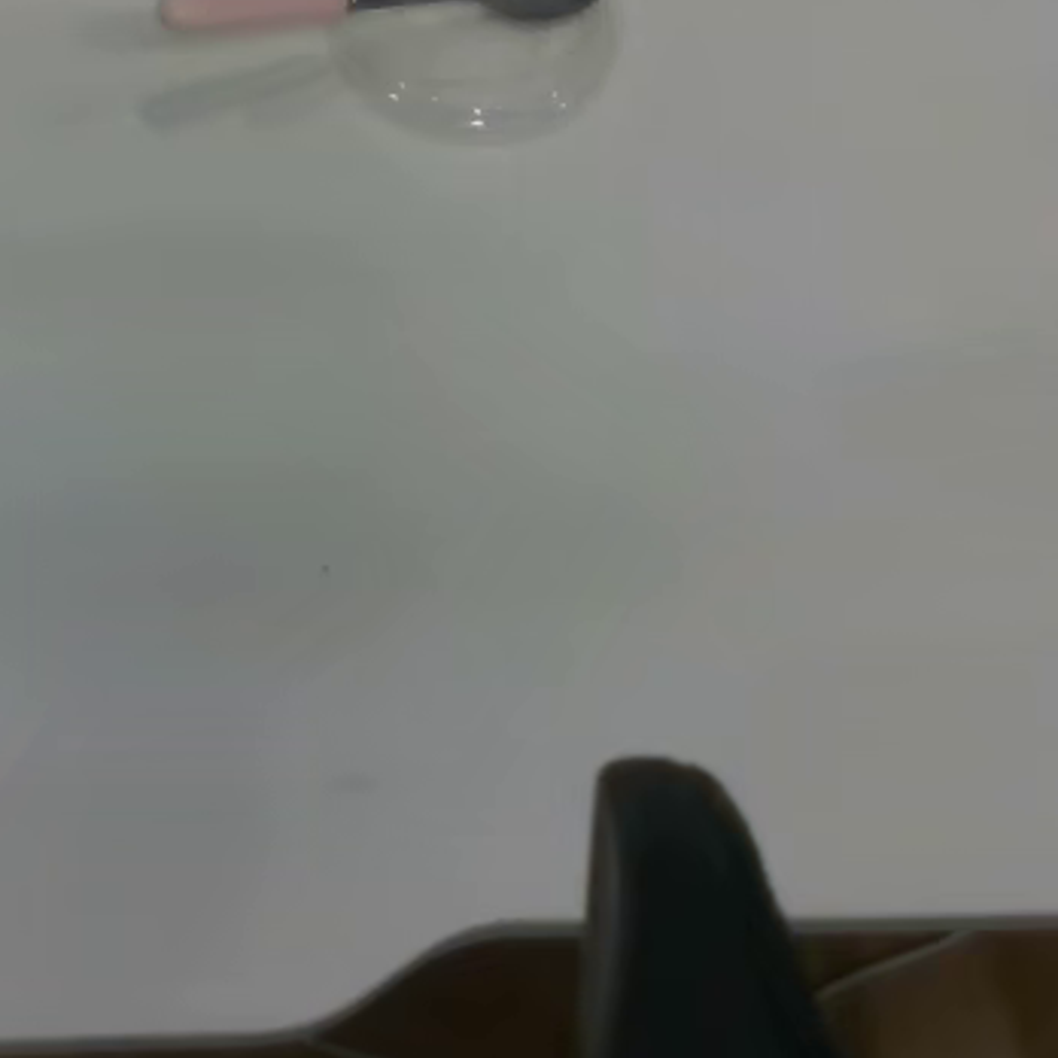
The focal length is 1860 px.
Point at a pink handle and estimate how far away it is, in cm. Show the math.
Pixel: (193, 10)
Edge pixels: (159, 7), (348, 7)
Size in pixels = 348 − 159 = 189 px
True size ≈ 5.8 cm
Depth = focal length × true size / size in pixels = 1860 × 5.8 / 189 = 57.1 cm
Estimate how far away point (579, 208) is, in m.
0.553
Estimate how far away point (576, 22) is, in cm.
57.9
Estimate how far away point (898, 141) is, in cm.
56.7
